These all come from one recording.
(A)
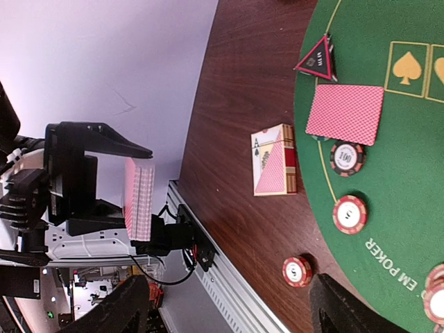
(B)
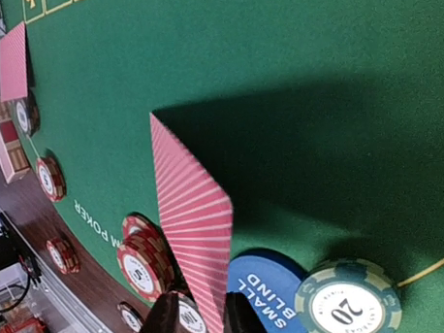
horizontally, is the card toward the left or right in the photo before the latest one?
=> right
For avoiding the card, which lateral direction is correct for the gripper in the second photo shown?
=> right
